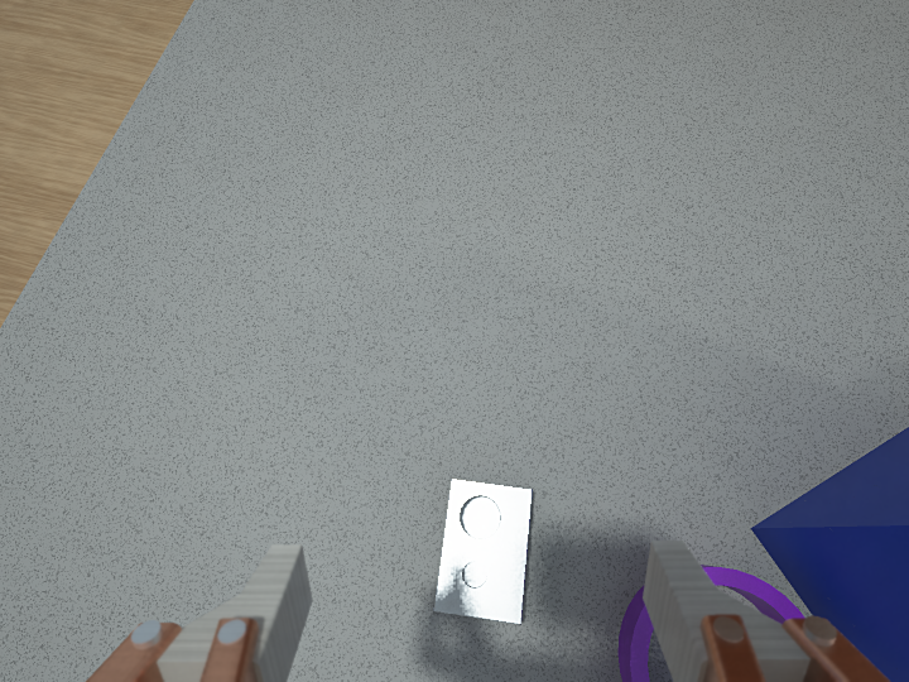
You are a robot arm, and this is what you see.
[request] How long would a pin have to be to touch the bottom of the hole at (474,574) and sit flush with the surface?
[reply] Approx. 7 mm.
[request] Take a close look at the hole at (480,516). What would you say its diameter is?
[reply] Approx. 23 mm.
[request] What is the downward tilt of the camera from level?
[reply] Approx. 70 deg.
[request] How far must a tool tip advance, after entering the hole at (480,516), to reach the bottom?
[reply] Approx. 13 mm.
